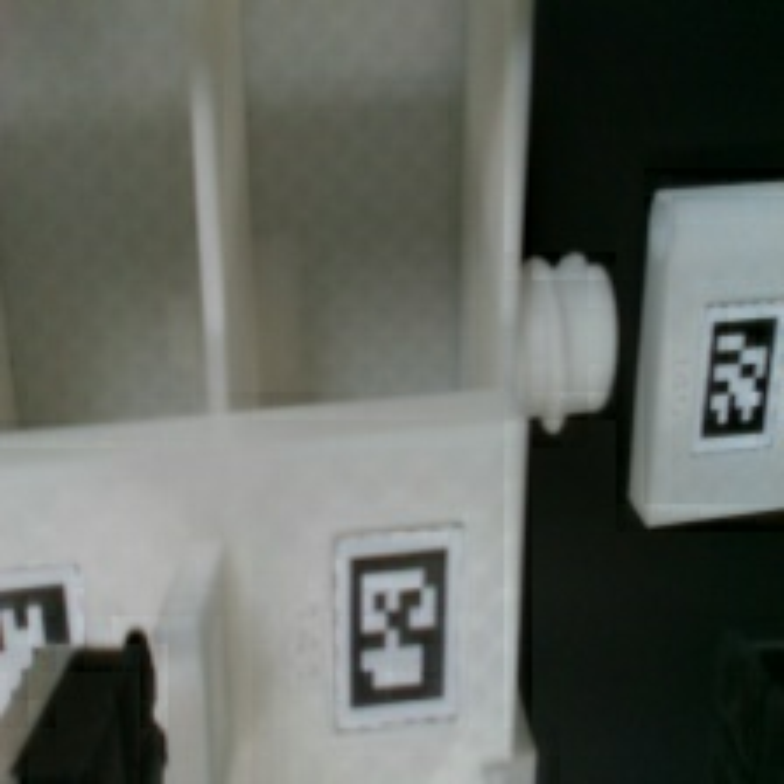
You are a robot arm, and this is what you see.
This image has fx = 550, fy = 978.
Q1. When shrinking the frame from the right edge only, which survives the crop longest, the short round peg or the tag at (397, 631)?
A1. the tag

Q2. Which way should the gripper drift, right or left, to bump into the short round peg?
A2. right

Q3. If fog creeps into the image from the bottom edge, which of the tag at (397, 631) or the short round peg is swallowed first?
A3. the tag

